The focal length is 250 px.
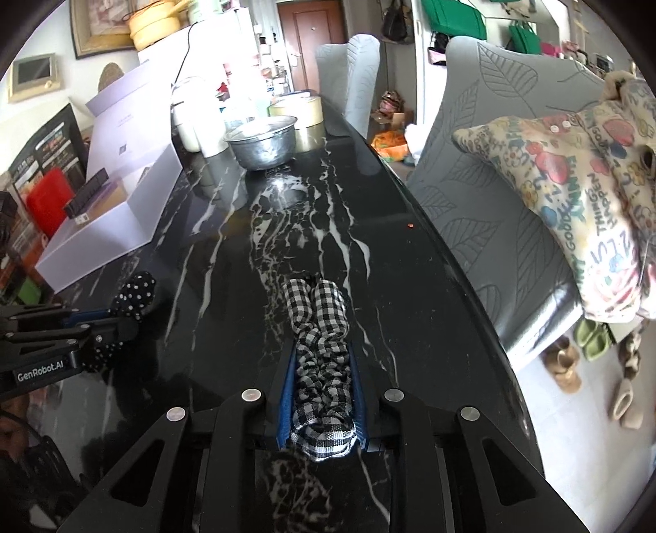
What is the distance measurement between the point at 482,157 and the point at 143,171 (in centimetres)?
52.2

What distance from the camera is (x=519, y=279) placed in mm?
227

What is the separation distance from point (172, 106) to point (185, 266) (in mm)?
391

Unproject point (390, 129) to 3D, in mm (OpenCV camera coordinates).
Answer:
(573, -1274, 1810)

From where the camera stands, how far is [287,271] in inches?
7.00

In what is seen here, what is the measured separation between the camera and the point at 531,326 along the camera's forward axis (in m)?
0.21

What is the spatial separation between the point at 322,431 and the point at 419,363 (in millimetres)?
70

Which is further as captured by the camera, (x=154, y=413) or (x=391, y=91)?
(x=391, y=91)

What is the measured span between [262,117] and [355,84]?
22.3cm

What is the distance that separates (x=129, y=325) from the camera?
0.15m

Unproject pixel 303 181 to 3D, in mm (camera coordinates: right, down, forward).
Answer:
(-21, -108, 261)

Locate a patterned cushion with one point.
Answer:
(574, 197)

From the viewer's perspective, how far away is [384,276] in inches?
6.45

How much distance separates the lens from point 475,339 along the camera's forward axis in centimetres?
12.6

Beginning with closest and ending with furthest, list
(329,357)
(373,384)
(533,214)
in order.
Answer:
(373,384) → (329,357) → (533,214)

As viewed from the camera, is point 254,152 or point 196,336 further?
point 254,152

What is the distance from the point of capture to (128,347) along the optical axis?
15.0cm

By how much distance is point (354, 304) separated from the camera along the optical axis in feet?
0.50

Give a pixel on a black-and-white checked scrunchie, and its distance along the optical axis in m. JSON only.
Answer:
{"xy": [318, 328], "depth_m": 0.119}
